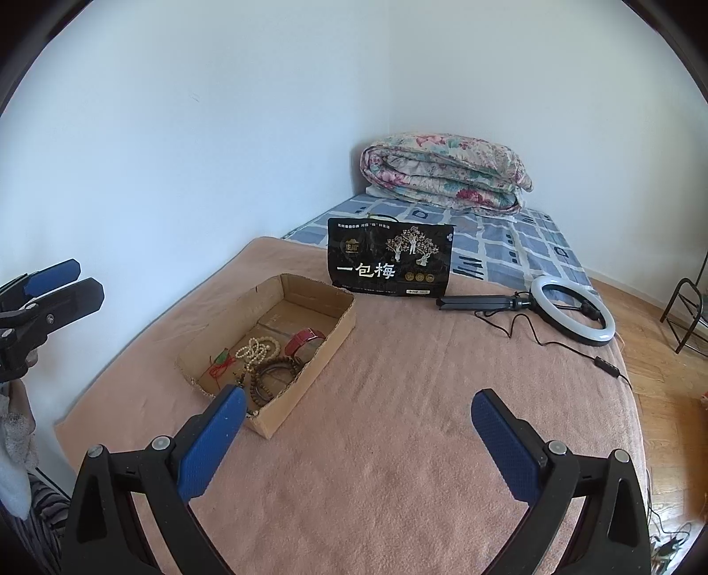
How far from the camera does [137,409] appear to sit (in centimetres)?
30.5

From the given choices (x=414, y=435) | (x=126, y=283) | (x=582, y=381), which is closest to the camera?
(x=414, y=435)

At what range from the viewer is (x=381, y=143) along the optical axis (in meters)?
0.996

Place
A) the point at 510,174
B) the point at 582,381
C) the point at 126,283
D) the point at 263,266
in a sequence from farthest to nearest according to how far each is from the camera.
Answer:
1. the point at 510,174
2. the point at 263,266
3. the point at 126,283
4. the point at 582,381

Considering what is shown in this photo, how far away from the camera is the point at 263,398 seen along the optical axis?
1.102 feet

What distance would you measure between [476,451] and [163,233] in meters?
0.674

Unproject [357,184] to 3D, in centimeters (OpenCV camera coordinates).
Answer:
(0.6, -59.5, 122.4)

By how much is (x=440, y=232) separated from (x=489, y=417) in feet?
1.407

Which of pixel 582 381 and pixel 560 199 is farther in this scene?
pixel 560 199

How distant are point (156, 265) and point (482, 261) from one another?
0.814 metres

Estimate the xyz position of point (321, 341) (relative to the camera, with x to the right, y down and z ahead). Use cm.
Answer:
(-4.9, 4.8, 38.0)

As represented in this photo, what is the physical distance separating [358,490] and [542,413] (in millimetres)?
282

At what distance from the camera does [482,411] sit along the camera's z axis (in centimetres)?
9.7

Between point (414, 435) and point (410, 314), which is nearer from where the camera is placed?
point (414, 435)

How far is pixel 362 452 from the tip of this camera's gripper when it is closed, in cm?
21.1

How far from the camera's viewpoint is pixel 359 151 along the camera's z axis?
1.138 m

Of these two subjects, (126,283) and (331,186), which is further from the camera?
(331,186)

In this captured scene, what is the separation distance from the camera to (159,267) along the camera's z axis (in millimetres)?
467

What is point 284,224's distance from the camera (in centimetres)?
83.4

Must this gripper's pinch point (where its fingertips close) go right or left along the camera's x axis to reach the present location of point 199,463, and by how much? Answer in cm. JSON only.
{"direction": "left", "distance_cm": 5.1}

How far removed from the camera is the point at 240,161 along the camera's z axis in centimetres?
58.2

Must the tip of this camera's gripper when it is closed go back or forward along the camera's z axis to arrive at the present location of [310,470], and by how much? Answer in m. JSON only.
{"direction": "forward", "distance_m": 0.141}

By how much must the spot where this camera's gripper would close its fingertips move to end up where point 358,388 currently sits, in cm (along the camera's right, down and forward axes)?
(0.2, 7.7, 23.8)

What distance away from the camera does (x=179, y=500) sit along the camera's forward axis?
43 mm

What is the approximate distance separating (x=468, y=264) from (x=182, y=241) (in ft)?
2.339

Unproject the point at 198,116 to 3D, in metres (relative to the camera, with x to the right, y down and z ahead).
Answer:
(-0.347, -0.420, 0.412)

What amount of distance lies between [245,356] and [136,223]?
0.353 meters
